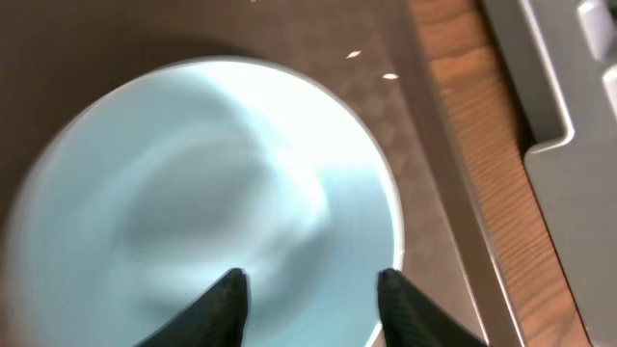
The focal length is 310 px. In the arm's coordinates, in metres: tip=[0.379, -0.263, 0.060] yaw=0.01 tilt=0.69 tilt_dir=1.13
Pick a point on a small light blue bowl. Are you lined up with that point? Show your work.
Small light blue bowl: at (215, 173)
Going straight down, the gripper lands at: (270, 264)
Offset right in the image ≈ -0.027 m
Offset up in the image ≈ 0.040 m
Image right, in the arm's axes = (cos(yaw), sin(yaw)) = (cos(0.01), sin(0.01)) = (1.000, 0.010)
Image up, in the arm's axes = (-sin(yaw), cos(yaw)) = (-0.010, 1.000)
Move = offset right · image right + offset up · image up = -0.027 · (1.000, 0.010) + 0.040 · (-0.010, 1.000) = (-0.027, 0.040) m
Target = tip + move = (0.379, -0.263) + (-0.027, 0.040) = (0.352, -0.223) m
Distance to move = √((-0.027)² + 0.040²) = 0.048 m
Lined up (within 0.02 m)? 0.048 ≥ 0.02, so no
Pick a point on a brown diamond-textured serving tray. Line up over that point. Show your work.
Brown diamond-textured serving tray: at (80, 46)
Going straight down, the gripper lands at: (270, 264)
Offset right in the image ≈ -0.087 m
Offset up in the image ≈ 0.095 m
Image right, in the arm's axes = (cos(yaw), sin(yaw)) = (cos(0.01), sin(0.01)) = (1.000, 0.010)
Image up, in the arm's axes = (-sin(yaw), cos(yaw)) = (-0.010, 1.000)
Move = offset right · image right + offset up · image up = -0.087 · (1.000, 0.010) + 0.095 · (-0.010, 1.000) = (-0.088, 0.094) m
Target = tip + move = (0.379, -0.263) + (-0.088, 0.094) = (0.291, -0.169) m
Distance to move = √((-0.088)² + 0.094²) = 0.129 m
Already lined up (within 0.02 m)? 0.129 ≥ 0.02, so no
